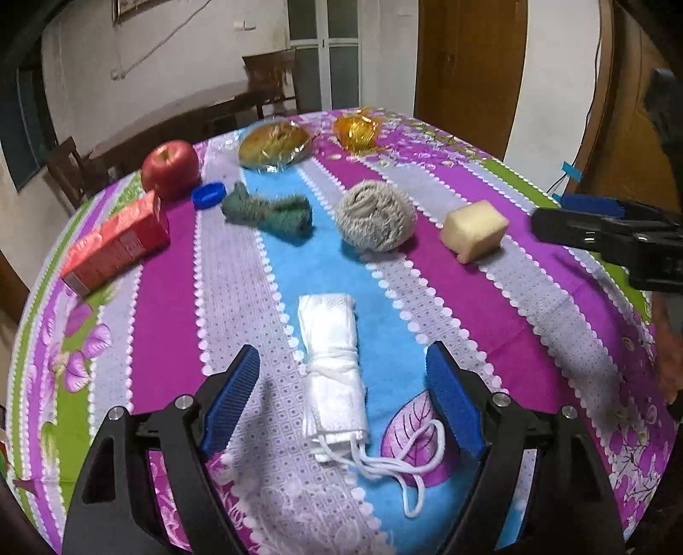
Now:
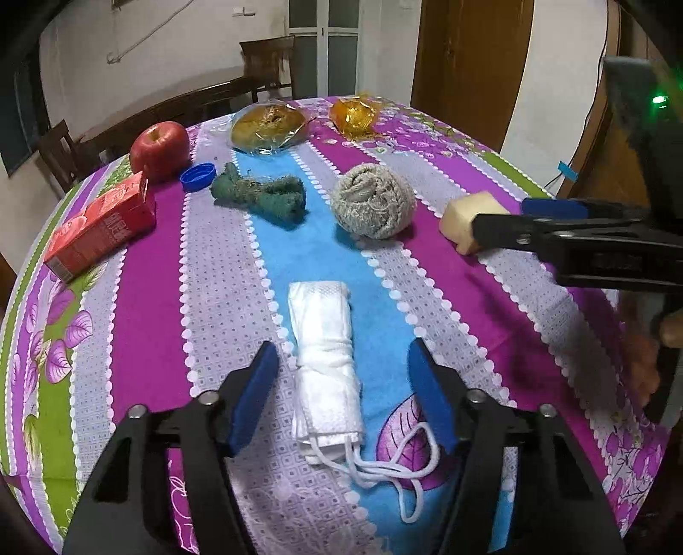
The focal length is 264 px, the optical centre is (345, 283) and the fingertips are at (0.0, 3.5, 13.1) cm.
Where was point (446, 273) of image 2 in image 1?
[446, 281]
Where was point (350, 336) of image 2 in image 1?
[355, 343]
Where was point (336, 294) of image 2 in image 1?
[342, 305]
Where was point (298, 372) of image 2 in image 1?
[307, 377]
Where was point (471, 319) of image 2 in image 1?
[471, 325]
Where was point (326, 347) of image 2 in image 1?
[333, 354]
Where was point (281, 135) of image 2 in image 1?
[287, 153]
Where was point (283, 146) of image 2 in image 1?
[289, 163]
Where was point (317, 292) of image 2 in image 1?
[324, 304]
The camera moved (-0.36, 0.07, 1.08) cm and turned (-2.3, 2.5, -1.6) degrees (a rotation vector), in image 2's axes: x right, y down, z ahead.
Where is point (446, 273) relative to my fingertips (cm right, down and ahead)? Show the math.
Same point in image 1: (446, 281)
Lens distortion: too large to triangulate
Depth by eye: about 16.4 cm
Right of the camera: about 6.6 cm
Down from the camera: about -0.7 cm
From the fingertips = (right, down, depth) - fingertips = (6.6, -0.7, 16.4) - (0.0, 3.5, 13.1) = (6.6, -4.2, 3.3) cm
Between the fingers? no
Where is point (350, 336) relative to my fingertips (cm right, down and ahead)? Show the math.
Same point in image 1: (355, 343)
Lens distortion: small
With the camera's turn undone = (355, 343) rotated by (2.3, -2.5, 1.6) degrees = (342, 332)
Shift in x = 342 - 350 = -8 px, too small to triangulate
Depth by eye: about 12.6 cm
Right of the camera = (x - centre x) * depth / focal length = (350 - 345) * 12.6 / 264 = 0.2 cm
Down from the camera = (y - centre y) * depth / focal length = (336 - 283) * 12.6 / 264 = 2.5 cm
From the fingertips = (right, down, depth) - fingertips = (0.2, 2.5, 12.6) - (0.0, 3.5, 13.1) = (0.2, -1.0, -0.5) cm
Between the fingers? maybe
